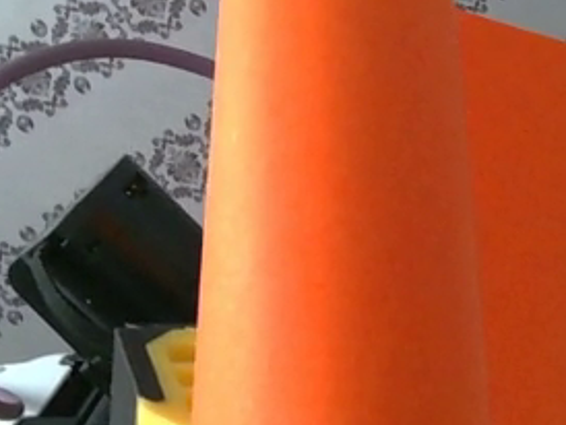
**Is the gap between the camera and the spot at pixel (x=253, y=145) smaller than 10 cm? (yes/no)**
yes

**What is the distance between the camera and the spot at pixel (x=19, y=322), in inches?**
30.0

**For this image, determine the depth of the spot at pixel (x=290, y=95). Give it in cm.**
8.2

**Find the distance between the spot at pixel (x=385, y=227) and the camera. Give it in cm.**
7.6

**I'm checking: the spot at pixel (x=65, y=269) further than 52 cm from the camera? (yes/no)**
no

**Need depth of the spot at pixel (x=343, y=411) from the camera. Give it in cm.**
6.7

